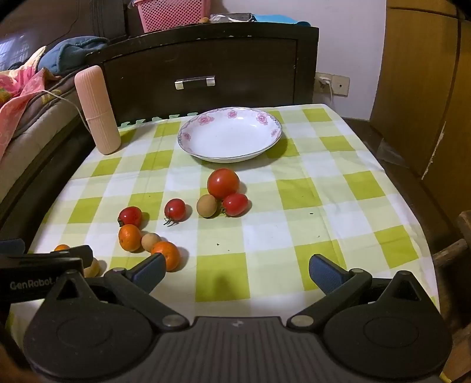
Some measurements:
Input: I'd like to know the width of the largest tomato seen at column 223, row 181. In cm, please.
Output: Around 4.3 cm
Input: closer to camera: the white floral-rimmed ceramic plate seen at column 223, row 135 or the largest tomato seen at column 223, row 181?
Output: The largest tomato
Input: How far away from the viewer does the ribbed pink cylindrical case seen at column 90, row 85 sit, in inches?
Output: Around 11.4 in
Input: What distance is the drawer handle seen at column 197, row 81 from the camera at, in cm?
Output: Around 42.9 cm
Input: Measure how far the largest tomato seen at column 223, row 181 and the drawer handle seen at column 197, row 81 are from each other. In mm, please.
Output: Around 292 mm
